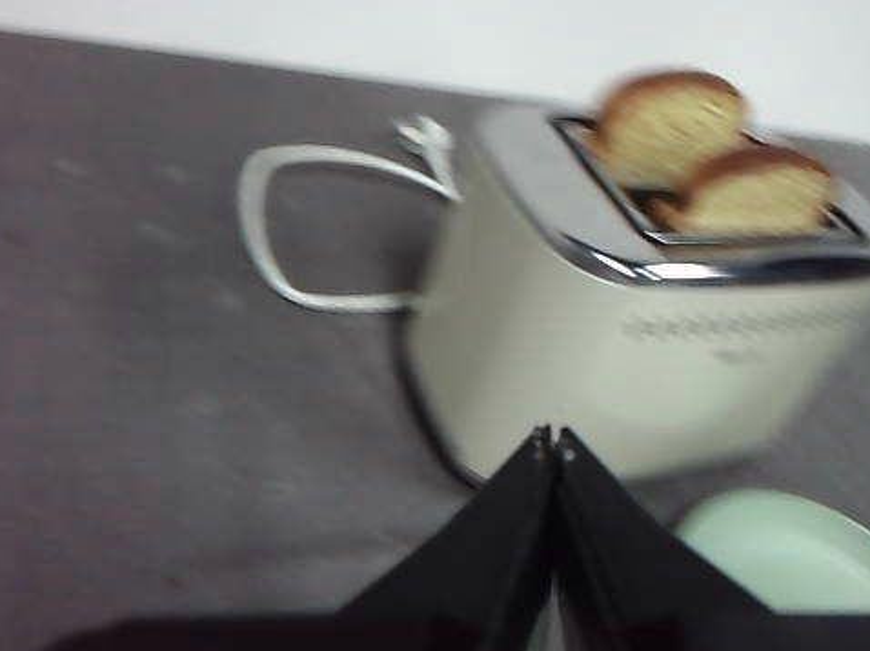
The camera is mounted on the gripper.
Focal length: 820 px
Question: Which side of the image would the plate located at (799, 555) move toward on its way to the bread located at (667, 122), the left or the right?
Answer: Left

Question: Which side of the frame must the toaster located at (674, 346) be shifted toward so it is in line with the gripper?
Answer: Left

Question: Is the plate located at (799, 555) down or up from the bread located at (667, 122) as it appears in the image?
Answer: Down

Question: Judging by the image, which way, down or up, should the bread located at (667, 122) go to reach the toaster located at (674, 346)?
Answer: Down

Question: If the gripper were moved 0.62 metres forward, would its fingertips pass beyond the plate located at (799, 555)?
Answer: Yep

